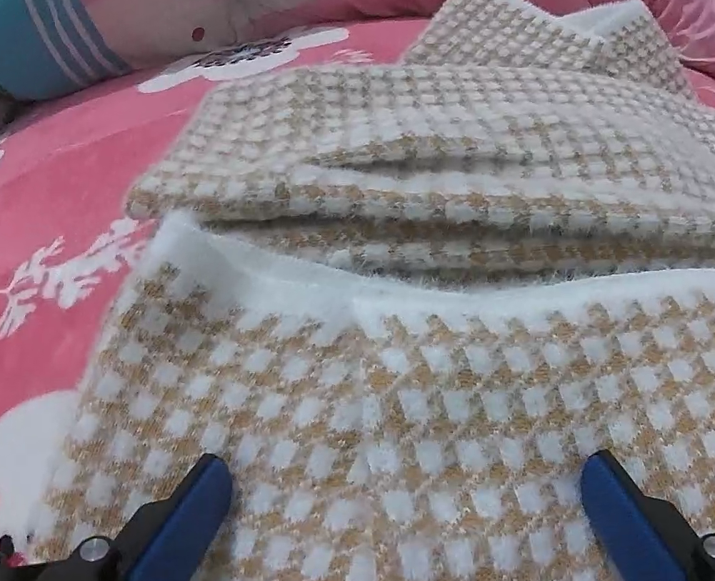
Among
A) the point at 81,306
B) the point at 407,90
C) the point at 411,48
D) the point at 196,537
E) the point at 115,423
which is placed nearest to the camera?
the point at 196,537

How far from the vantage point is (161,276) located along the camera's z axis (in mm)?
127

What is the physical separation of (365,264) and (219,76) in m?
0.36

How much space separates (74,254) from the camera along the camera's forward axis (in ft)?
0.65

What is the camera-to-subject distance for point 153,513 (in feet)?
0.25

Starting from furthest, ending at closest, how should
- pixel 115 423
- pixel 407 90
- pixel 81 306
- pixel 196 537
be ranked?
pixel 407 90
pixel 81 306
pixel 115 423
pixel 196 537

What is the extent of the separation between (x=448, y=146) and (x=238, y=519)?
0.15 meters

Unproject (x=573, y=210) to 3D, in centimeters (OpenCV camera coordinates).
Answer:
(7.2, -2.9, 13.4)

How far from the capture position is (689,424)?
0.09 metres

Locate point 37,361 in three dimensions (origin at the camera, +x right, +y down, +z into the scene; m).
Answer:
(-0.137, 0.025, 0.149)

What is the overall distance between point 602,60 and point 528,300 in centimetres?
25.5

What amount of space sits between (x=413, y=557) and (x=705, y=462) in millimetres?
80

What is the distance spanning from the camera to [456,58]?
279mm

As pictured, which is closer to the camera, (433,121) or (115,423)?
(115,423)

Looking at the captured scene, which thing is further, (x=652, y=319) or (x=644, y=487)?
(x=652, y=319)

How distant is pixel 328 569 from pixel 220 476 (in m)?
0.04

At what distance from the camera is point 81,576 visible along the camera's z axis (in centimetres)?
5.5

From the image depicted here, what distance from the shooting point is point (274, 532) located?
9.4 cm

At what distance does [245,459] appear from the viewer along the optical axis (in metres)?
0.11

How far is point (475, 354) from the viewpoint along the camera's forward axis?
0.11 m

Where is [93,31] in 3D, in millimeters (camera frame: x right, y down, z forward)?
(-346, -338, 417)

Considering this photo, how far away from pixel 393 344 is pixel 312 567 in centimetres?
6.3

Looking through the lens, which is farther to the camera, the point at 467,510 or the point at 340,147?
the point at 340,147
